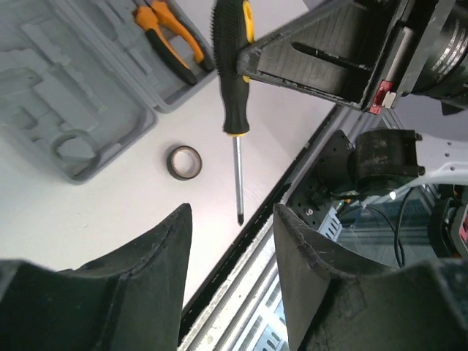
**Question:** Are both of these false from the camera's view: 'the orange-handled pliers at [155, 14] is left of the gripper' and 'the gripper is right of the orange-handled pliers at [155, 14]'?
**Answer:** no

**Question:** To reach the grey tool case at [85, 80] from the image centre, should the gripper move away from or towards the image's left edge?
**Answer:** towards

